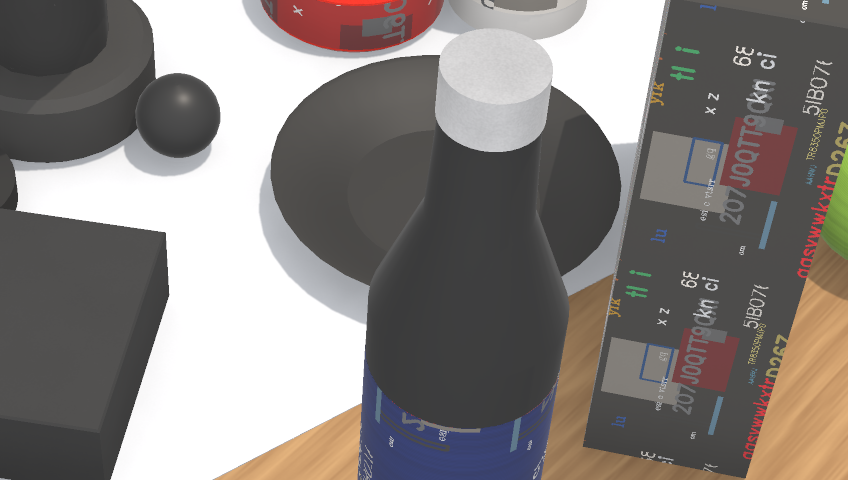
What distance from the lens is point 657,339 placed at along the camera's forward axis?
0.65 meters

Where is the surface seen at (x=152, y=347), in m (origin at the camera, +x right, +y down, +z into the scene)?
(-0.103, 0.041, 0.723)

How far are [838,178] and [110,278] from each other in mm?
284

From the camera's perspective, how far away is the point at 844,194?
0.74 m

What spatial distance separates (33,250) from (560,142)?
8.92 inches

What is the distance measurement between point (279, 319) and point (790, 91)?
0.25 meters

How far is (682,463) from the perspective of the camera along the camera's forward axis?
2.292 feet

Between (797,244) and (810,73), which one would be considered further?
(797,244)

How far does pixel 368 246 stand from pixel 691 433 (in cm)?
15.4

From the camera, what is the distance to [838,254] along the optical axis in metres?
0.78

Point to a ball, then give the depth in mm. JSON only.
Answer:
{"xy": [178, 115], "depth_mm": 771}

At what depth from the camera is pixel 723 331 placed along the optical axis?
64.4 cm

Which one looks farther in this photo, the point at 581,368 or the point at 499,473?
the point at 581,368

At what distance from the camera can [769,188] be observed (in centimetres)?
59.4

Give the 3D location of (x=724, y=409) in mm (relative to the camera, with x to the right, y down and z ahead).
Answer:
(106, 60, 672)

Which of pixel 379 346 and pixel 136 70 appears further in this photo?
pixel 136 70

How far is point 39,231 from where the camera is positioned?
712 mm

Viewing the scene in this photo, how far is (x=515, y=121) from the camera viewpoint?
1.621ft
